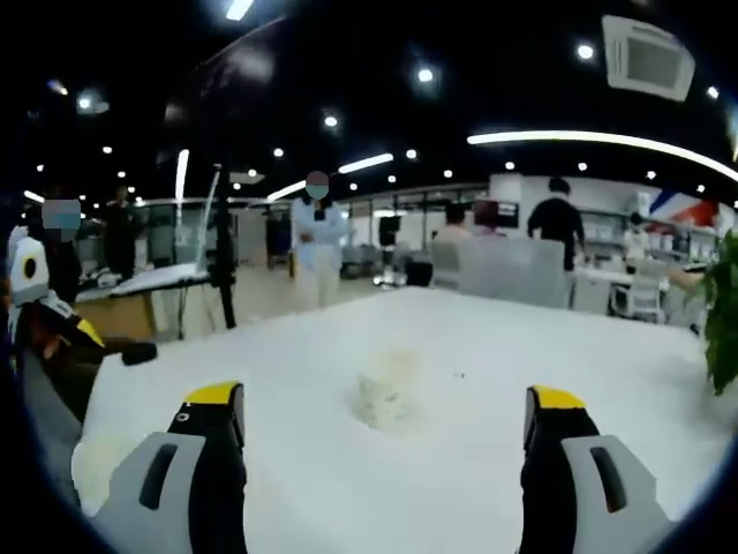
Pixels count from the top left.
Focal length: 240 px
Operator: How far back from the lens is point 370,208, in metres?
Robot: 5.512
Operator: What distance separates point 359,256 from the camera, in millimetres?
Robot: 5748
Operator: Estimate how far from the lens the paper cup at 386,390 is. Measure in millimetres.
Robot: 234
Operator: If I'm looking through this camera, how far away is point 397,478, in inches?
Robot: 7.0
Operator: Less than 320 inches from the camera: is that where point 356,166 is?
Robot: yes
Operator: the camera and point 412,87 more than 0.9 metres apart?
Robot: yes
